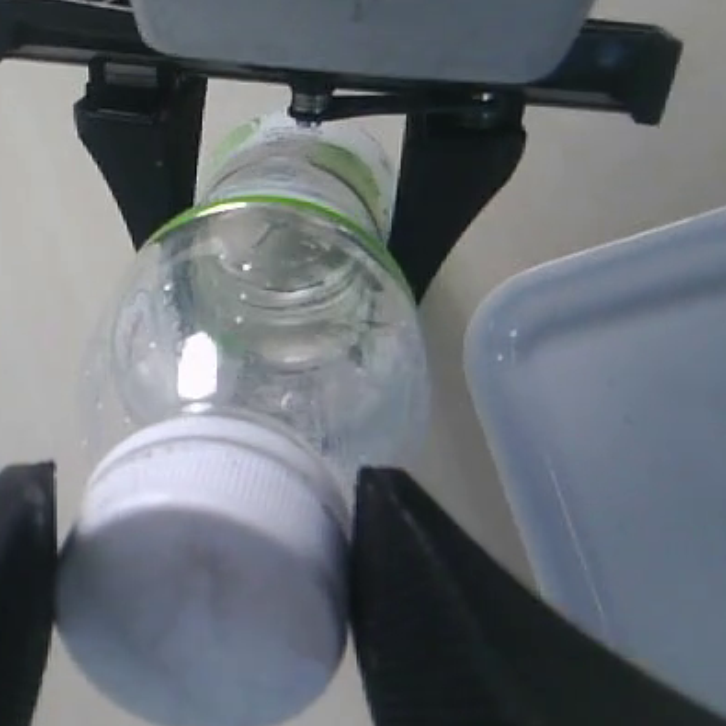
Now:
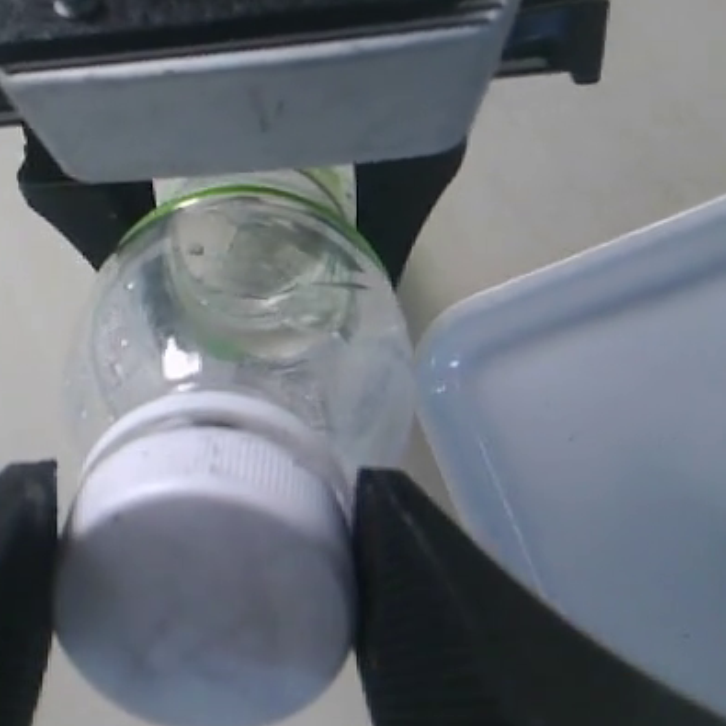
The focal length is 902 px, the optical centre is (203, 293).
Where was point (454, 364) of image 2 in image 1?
[513, 334]
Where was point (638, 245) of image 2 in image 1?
[716, 223]
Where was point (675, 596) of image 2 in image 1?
out of view
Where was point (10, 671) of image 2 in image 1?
on the gripper
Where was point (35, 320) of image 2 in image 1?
[76, 269]
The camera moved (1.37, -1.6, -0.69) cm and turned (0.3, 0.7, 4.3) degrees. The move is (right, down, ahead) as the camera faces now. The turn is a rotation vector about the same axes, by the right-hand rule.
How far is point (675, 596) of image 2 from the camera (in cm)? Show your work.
Match in image 1: out of view, so can't triangulate
Depth by eye ≈ 28.5 cm
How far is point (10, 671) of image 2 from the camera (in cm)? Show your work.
Match in image 1: it moves with the camera, so can't triangulate
Depth by eye ≈ 9.2 cm
